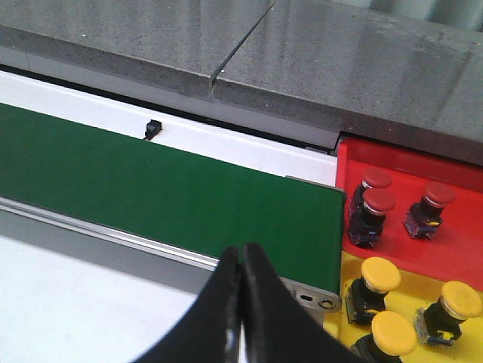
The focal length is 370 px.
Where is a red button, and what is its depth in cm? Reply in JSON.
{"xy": [438, 193], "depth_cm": 46.5}
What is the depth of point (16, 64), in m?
0.713
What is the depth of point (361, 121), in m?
0.577
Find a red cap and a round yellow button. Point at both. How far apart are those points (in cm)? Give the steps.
Red cap: pixel (376, 178), depth ≈ 47.4 cm
Round yellow button: pixel (393, 333), depth ≈ 31.7 cm
Offset in the image plane ≈ 13.6 cm
Depth offset = 47.4 − 31.7 = 15.7 cm
Total distance = √(offset in the image plane² + depth offset²) = √(13.6² + 15.7²) = 20.8 cm
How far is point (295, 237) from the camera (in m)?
0.396
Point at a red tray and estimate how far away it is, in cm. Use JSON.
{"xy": [451, 256], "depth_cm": 48.6}
